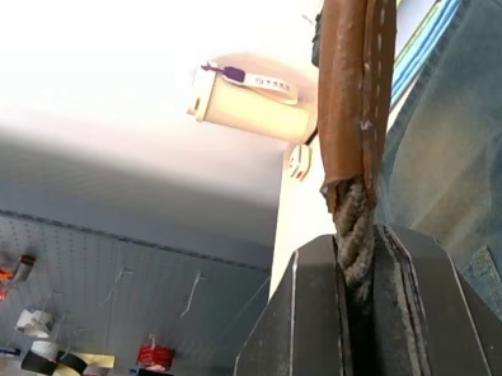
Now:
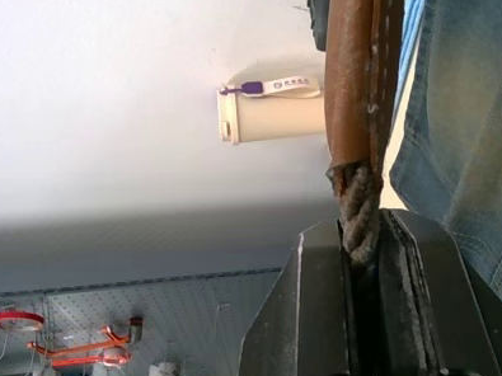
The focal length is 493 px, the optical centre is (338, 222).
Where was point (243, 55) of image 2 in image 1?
[237, 40]
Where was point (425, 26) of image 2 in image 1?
[419, 81]
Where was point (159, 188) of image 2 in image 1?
[103, 135]
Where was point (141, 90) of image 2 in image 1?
[123, 34]
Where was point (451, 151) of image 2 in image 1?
[406, 201]
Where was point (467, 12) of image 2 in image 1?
[462, 84]
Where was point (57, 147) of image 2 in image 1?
[11, 55]
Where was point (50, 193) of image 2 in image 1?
out of view
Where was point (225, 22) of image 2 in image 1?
[232, 3]
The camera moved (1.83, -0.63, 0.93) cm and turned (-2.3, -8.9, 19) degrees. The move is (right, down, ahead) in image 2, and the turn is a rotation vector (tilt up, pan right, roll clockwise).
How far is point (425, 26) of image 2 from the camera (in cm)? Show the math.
Match in image 1: (419, 81)
Lens distortion: small
Without the rotation = (419, 81) rotated by (2.3, 8.9, -19) degrees = (444, 22)
Shift in x = 444 − 425 = 19 px
Pixels from centre = 444 − 338 = 106 px
Depth = (focal length × move right − pixels from centre × move ahead) ÷ shift = (493 × 1.83 − 106 × 0.93) ÷ 19 = (902.19 − 98.58) ÷ 19 = 803.61 ÷ 19 = 42.3 cm
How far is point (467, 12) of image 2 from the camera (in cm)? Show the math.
Match in image 1: (462, 84)
Lens distortion: small
Without the rotation = (462, 84) rotated by (2.3, 8.9, -19) degrees = (489, 8)
Shift in x = 489 − 467 = 22 px
Pixels from centre = 489 − 338 = 151 px
Depth = (focal length × move right − pixels from centre × move ahead) ÷ shift = (493 × 1.83 − 151 × 0.93) ÷ 22 = (902.19 − 140.43) ÷ 22 = 761.76 ÷ 22 = 34.6 cm
